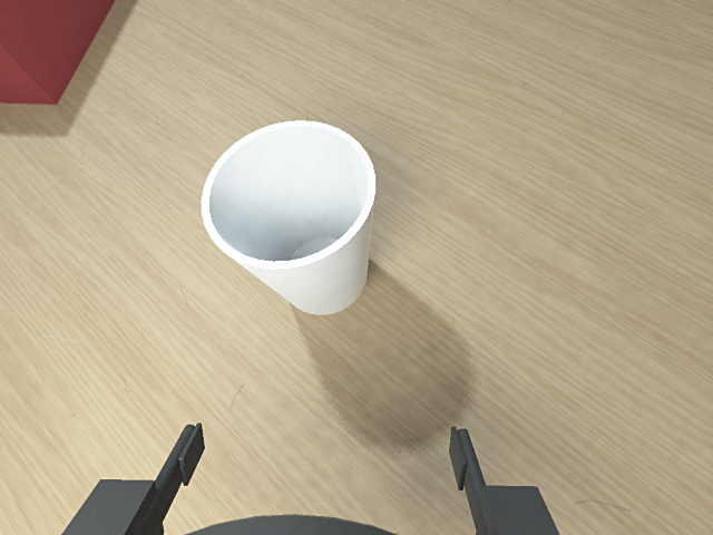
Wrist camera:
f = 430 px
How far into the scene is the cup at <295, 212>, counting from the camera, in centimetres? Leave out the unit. 23.3
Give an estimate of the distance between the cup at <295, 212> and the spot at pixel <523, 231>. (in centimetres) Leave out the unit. 13.0
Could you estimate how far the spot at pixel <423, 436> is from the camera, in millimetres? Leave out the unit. 208
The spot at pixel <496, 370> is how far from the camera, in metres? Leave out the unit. 0.218
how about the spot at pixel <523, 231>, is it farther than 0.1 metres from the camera Yes
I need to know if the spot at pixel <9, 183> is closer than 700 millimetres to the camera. Yes
